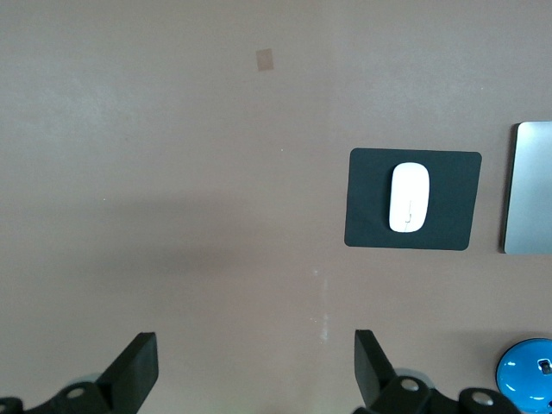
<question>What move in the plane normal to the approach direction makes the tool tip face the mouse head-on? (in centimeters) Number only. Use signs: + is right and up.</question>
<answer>21.5, 8.4</answer>
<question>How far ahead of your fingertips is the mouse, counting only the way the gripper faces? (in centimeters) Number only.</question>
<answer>36.2</answer>
